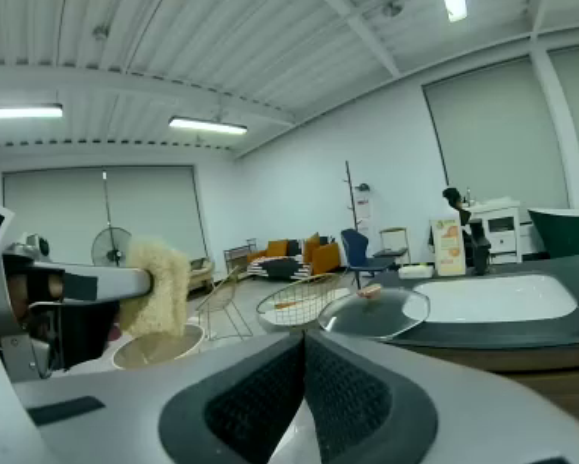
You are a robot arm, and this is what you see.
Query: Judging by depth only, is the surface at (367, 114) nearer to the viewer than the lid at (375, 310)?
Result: no
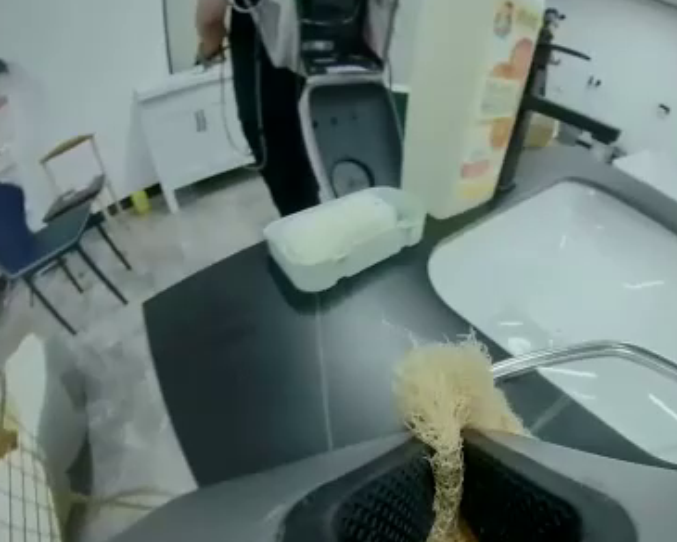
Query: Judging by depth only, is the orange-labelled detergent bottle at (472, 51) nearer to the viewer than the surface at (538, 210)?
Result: yes
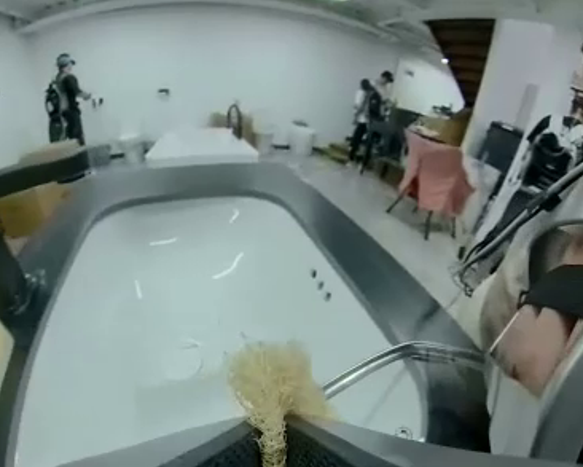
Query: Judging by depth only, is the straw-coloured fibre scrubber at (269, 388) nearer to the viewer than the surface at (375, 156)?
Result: yes
